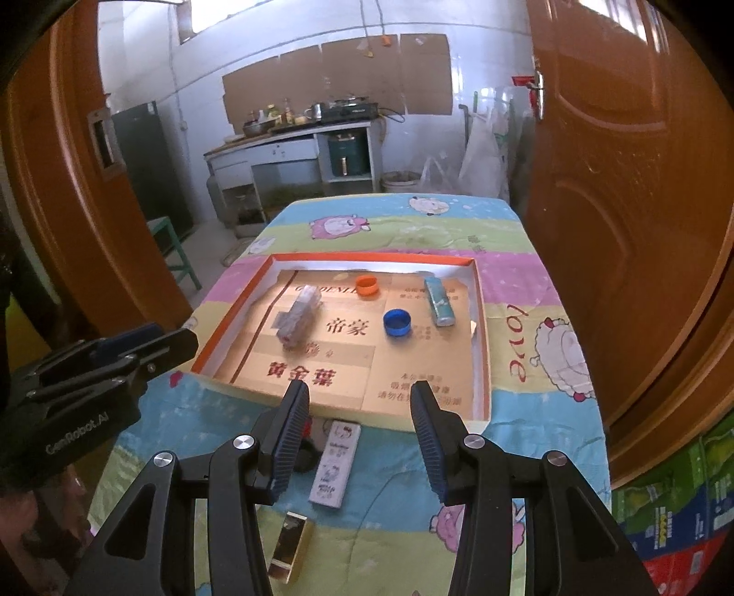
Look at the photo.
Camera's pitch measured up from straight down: 50 degrees
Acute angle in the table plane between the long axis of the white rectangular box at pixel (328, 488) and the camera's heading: 16 degrees
